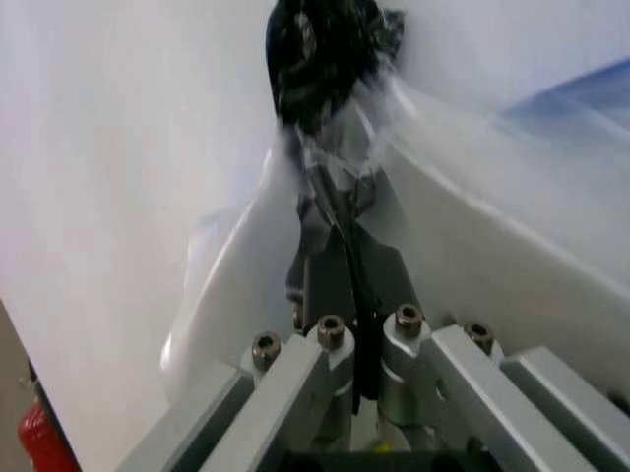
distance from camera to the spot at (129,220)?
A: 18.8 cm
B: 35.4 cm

B

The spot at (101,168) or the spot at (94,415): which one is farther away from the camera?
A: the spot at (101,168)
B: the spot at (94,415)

B

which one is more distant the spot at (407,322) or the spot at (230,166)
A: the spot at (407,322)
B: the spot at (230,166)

B

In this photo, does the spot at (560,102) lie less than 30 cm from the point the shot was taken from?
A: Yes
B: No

A

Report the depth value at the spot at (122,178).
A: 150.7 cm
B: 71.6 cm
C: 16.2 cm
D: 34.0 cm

D

